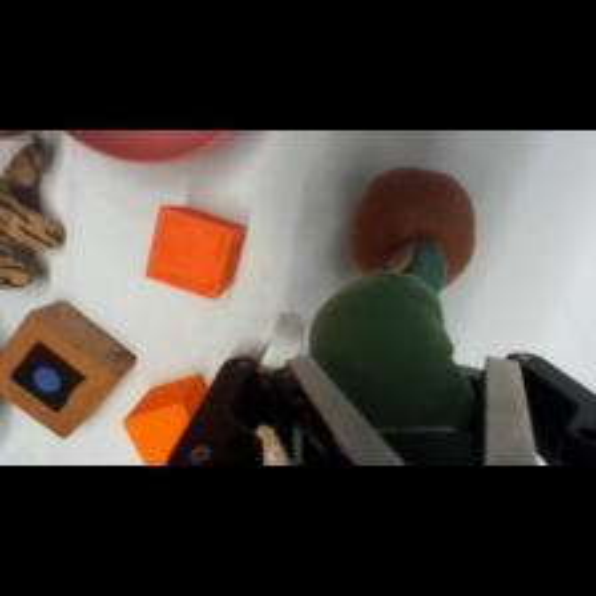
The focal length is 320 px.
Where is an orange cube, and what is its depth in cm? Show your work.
Pixel: (195, 251)
Edge pixels: (181, 288), (206, 215)
Apparent size = √((206 - 181)² + (288 - 215)²) = 77 px
Actual size ≈ 5.8 cm
Depth = focal length × actual size / apparent size = 320 × 5.8 / 77 = 24.1 cm
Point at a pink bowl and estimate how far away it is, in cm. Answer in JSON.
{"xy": [129, 145], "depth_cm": 22.9}
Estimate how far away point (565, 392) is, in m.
0.098
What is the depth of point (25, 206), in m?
0.280
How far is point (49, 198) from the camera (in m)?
0.278
